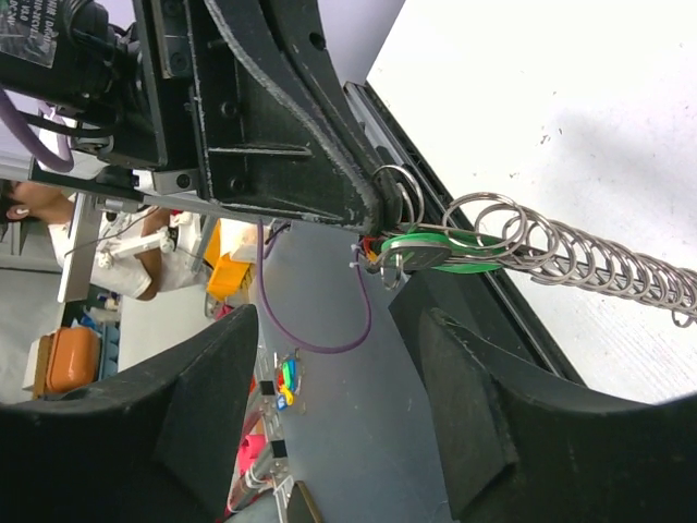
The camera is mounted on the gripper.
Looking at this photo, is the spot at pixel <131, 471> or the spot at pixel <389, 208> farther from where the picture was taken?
the spot at pixel <389, 208>
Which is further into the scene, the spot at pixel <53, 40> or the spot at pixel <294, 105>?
the spot at pixel <53, 40>
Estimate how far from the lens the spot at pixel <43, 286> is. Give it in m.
2.58 meters
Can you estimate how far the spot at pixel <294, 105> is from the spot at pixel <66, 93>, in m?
0.14 meters
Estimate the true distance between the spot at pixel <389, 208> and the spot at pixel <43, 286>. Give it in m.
3.08 meters
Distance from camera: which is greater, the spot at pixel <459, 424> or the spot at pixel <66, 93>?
the spot at pixel <66, 93>
